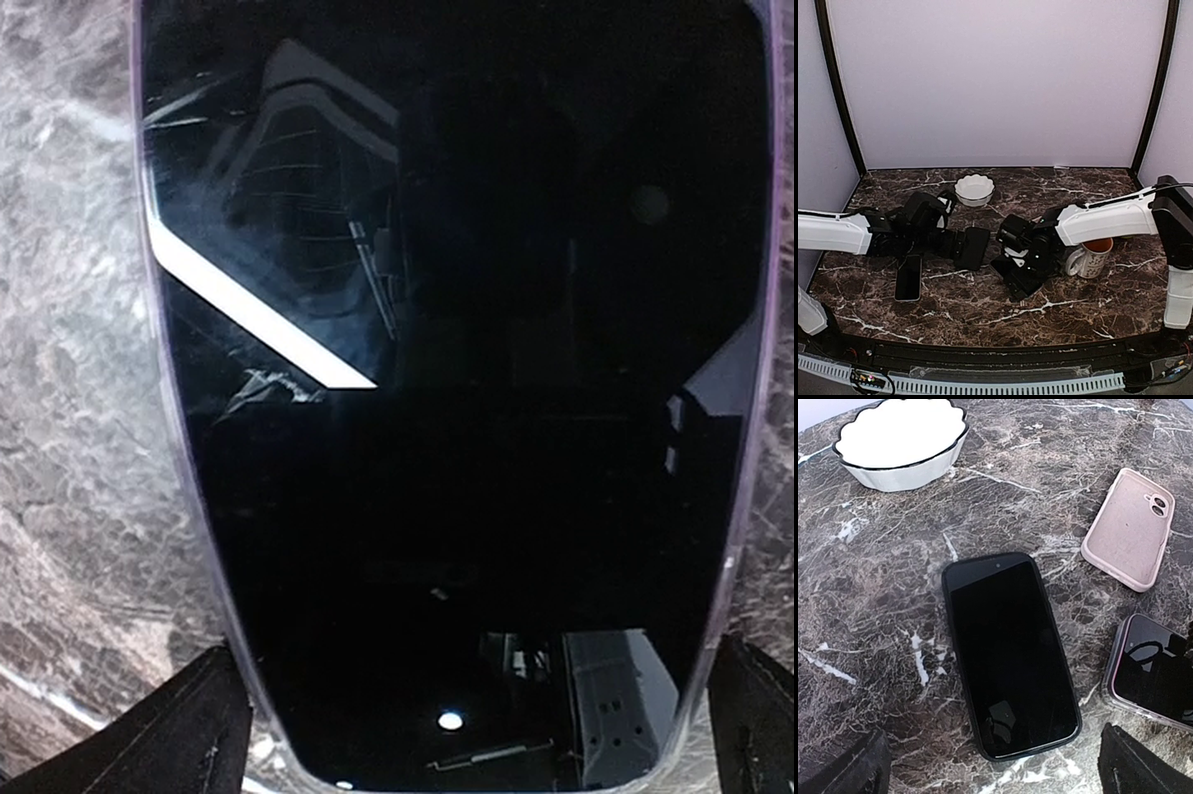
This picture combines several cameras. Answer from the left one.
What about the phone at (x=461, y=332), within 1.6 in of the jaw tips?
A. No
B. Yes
A.
